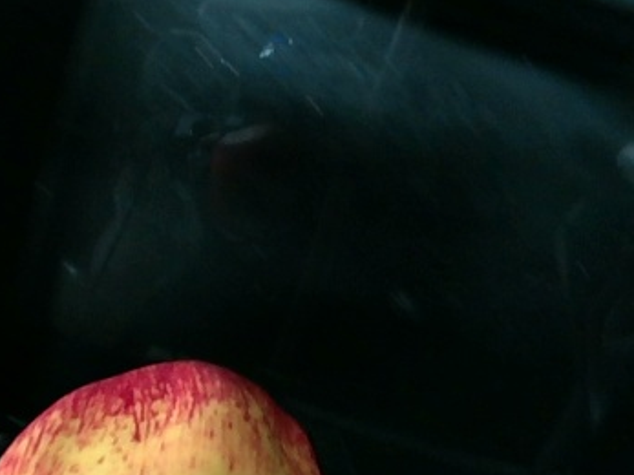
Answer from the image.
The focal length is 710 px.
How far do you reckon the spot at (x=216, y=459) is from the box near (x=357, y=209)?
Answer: 0.171 metres.
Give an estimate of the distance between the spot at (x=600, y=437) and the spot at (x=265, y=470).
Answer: 0.231 metres.
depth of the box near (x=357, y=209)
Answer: 0.274 metres.
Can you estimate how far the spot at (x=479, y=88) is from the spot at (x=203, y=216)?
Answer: 0.112 metres.
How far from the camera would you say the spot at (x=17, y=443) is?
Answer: 0.120 metres.
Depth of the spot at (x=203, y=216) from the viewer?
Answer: 0.273 metres.
